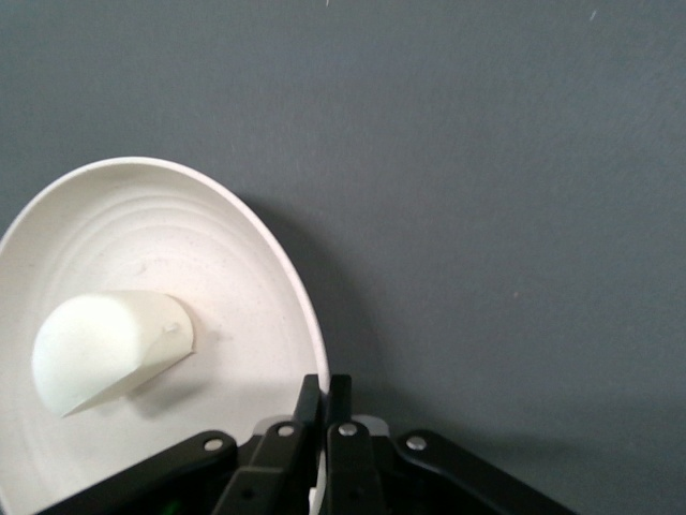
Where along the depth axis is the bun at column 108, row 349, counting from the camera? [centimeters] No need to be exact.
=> 16 centimeters
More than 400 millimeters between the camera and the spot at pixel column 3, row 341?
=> No
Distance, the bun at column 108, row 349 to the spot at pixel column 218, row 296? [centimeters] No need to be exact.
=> 5 centimeters
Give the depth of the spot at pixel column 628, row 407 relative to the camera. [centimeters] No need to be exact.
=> 15 centimeters
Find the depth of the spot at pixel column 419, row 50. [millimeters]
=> 176 millimeters
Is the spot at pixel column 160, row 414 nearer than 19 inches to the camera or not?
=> Yes
